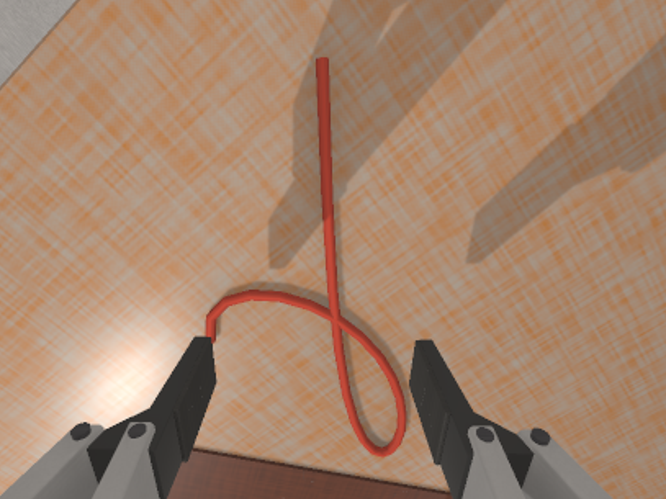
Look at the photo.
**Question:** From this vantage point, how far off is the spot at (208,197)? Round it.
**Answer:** 16 centimeters.

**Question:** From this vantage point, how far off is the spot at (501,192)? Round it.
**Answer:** 17 centimeters.

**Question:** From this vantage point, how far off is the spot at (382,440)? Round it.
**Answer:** 21 centimeters.

